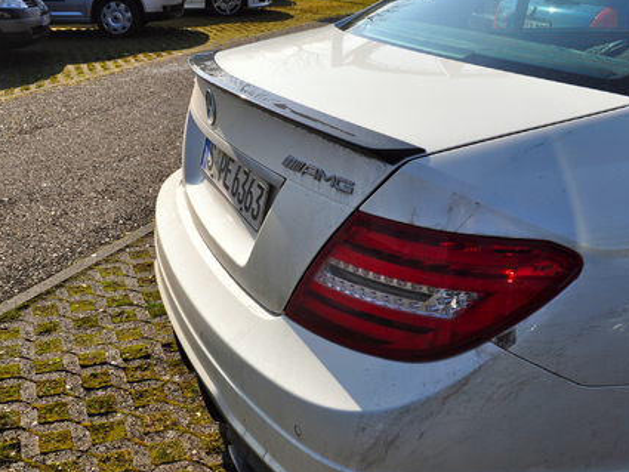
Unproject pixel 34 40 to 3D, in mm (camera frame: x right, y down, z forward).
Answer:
(-3650, -2551, 9337)

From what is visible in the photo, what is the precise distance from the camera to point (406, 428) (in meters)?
1.53

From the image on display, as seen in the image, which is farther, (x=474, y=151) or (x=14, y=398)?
(x=14, y=398)

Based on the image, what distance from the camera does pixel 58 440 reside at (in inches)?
99.7

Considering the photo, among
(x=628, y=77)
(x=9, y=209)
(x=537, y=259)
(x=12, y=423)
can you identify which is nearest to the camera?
(x=537, y=259)

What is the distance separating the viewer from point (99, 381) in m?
2.86

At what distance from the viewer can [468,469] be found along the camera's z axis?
1552 millimetres

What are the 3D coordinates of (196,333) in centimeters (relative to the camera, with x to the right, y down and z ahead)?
(-33, 28, 208)

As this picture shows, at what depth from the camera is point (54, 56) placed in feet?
33.0

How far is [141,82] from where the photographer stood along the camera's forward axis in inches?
327

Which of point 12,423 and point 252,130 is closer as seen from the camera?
point 252,130

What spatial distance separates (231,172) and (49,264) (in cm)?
198

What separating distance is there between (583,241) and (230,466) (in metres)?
1.48

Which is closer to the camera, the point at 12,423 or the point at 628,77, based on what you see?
the point at 628,77

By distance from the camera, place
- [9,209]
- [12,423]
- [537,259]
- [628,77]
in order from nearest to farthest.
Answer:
[537,259] < [628,77] < [12,423] < [9,209]

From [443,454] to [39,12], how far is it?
940 cm

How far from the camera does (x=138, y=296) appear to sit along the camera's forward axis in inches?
138

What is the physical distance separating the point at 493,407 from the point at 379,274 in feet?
1.13

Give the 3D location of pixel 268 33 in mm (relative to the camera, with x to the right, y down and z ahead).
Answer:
(-752, -3332, 12034)

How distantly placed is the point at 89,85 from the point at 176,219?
20.1ft

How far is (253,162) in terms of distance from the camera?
6.49 ft

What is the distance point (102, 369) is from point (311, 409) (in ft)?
5.19

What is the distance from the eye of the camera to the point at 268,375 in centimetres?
171
